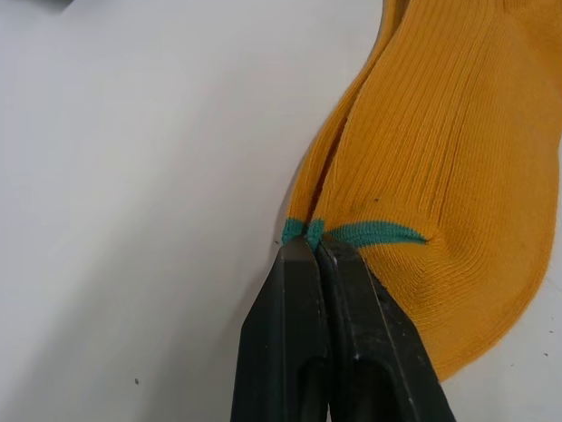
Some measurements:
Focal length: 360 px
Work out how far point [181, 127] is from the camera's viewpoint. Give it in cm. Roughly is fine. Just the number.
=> 13
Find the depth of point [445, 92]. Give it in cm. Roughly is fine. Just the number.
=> 13
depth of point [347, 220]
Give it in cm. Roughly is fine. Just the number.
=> 10
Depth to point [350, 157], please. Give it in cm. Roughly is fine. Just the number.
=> 11
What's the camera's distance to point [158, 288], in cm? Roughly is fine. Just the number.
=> 10
